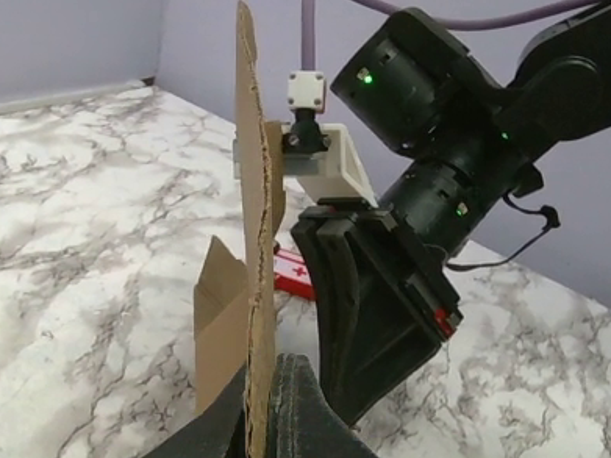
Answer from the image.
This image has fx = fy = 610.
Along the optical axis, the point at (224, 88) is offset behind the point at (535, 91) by 52.9 cm.
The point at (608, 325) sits 63.8 cm from the camera.
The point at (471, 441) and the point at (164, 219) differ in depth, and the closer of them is the point at (471, 441).
